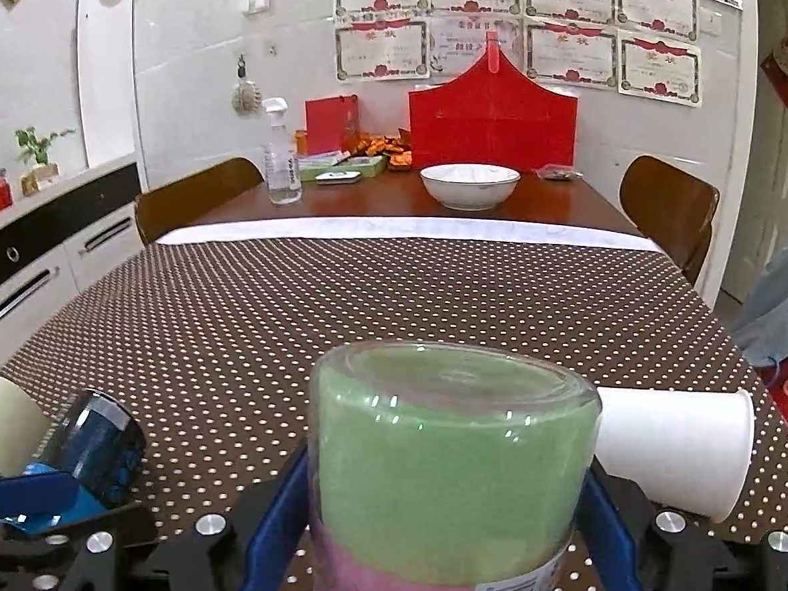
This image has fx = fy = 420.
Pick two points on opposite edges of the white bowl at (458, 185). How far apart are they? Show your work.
Physical span ≈ 14.5 cm
Edges: (425, 187), (514, 187)
Span in the image = 514 - 425 = 89 px
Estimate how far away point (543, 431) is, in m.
0.071
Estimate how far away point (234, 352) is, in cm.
32.7
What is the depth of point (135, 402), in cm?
26.9
